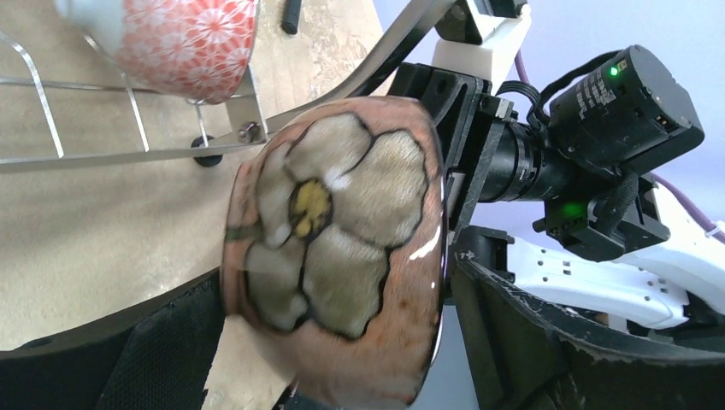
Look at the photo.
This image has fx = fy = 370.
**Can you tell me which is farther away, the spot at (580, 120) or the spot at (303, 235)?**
The spot at (580, 120) is more distant.

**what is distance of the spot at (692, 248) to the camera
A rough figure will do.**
Roughly 300 millimeters.

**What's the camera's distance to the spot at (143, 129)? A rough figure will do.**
Roughly 239 millimeters.

